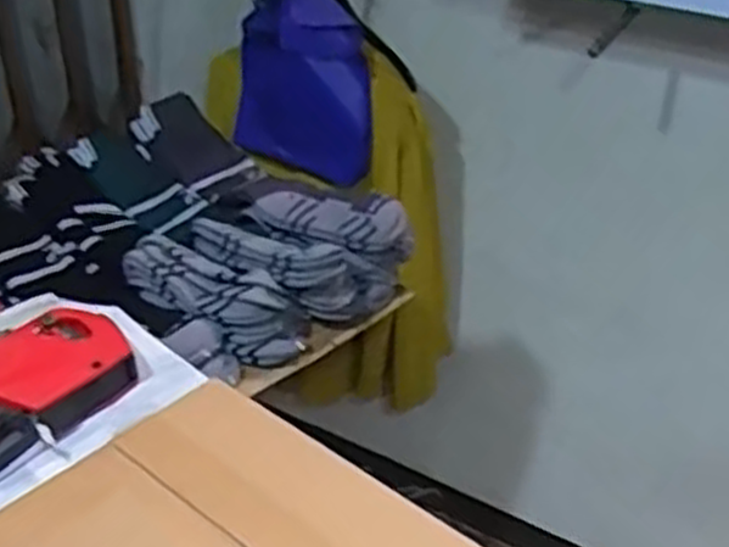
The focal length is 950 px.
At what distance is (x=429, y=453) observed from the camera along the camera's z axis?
2.023 meters

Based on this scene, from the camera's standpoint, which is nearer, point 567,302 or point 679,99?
point 679,99

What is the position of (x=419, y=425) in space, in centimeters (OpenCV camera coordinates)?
(11.7, 32.5, 200.8)

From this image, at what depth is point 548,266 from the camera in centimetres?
182.0

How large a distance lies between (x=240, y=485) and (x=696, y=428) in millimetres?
1280

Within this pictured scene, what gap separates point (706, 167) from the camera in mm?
1622

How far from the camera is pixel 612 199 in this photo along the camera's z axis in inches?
68.09

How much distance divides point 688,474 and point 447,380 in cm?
51.0

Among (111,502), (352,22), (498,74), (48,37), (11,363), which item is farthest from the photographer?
(48,37)

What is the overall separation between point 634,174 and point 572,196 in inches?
4.78

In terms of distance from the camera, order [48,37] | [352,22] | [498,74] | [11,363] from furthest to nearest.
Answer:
[48,37], [498,74], [352,22], [11,363]

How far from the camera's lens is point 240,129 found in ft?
5.590

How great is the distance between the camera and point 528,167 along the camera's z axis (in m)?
1.774

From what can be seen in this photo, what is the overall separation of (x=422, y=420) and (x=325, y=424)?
0.689 feet

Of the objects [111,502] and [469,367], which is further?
[469,367]

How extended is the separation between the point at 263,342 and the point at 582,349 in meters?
0.920

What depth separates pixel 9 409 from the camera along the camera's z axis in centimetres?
85.0

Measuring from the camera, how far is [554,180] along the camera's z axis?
1.756m

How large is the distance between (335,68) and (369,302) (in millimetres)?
525

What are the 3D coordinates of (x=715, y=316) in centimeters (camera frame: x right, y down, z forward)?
(63.8, 7.8, 172.6)

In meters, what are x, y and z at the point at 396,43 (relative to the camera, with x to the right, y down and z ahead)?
(0.063, -0.455, 1.914)

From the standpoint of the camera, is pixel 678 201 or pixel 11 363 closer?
pixel 11 363

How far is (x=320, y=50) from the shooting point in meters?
1.564
